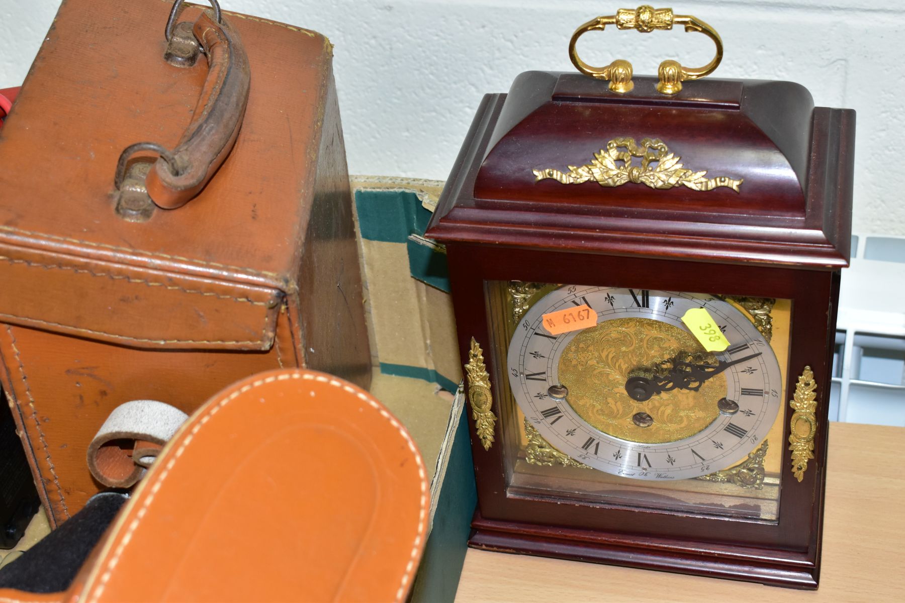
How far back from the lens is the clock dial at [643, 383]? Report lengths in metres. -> 0.816
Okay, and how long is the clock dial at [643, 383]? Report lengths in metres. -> 0.161
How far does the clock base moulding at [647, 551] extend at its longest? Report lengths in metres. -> 0.219
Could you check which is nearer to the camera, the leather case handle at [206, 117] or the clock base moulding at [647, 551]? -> leather case handle
